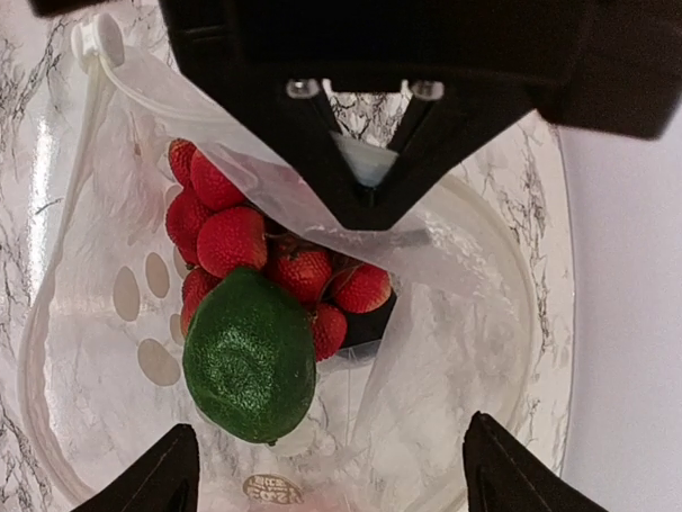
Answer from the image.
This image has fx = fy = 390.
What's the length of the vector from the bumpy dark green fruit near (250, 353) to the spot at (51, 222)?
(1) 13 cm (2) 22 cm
(2) 22 cm
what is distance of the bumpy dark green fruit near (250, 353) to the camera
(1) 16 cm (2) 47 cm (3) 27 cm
(1) 16 cm
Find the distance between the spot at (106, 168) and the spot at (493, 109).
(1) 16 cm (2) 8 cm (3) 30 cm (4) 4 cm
(3) 30 cm
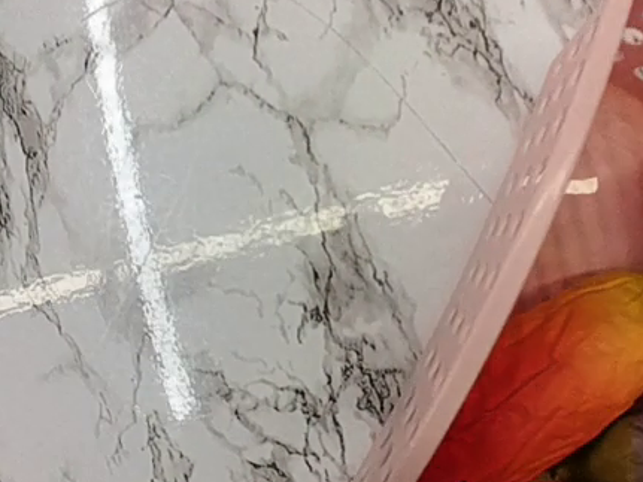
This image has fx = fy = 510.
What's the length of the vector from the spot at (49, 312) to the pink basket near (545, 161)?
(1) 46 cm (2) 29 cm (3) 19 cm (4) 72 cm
(3) 19 cm
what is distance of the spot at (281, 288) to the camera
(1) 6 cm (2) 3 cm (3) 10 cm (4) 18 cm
(4) 18 cm
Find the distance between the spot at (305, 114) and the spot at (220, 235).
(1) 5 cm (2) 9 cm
(1) 5 cm
